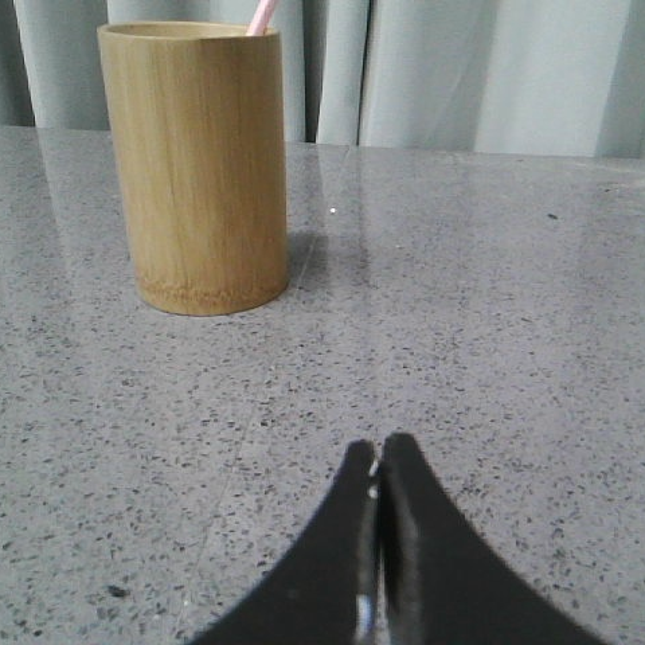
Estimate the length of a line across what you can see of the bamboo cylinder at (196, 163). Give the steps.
Physical size ≈ 7.8 cm
Edge pixels: (118, 174), (285, 152)
Size in the image = √((285 - 118)² + (174 - 152)²) = 168 px
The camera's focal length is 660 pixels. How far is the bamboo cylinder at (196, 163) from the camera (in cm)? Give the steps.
Distance from the camera = focal length · physical size / size in the image = 660 · 7.8 / 168 = 30.6 cm
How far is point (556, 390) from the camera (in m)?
0.282
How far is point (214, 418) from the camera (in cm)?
25.5
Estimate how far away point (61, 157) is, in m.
0.577
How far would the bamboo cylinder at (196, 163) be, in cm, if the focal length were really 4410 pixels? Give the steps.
Distance from the camera = focal length · physical size / size in the image = 4410 · 7.8 / 168 = 204.8 cm
